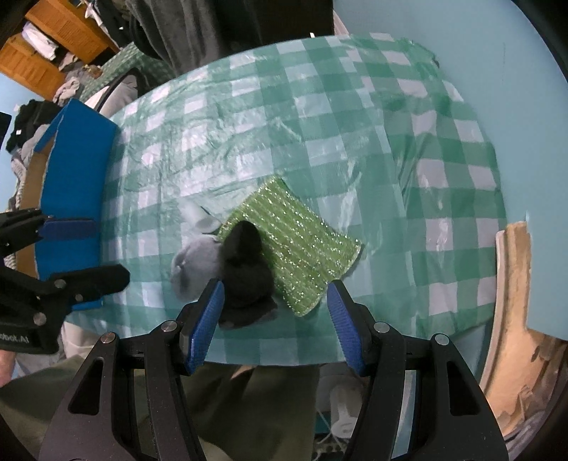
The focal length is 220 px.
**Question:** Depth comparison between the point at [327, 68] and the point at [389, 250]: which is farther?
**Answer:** For the point at [327, 68] versus the point at [389, 250], the deeper object is the point at [327, 68].

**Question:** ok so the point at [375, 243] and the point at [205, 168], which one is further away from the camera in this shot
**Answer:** Of the point at [375, 243] and the point at [205, 168], the one sitting further away is the point at [205, 168].

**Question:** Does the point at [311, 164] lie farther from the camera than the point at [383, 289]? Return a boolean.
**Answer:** true

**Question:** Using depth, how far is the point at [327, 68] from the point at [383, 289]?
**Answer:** distance from the point at [327, 68] to the point at [383, 289] is roughly 24.5 centimeters

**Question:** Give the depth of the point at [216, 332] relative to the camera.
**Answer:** The camera is separated from the point at [216, 332] by 18.9 centimeters.

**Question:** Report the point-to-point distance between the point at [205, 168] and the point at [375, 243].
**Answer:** The distance separating the point at [205, 168] and the point at [375, 243] is roughly 18.0 centimeters.

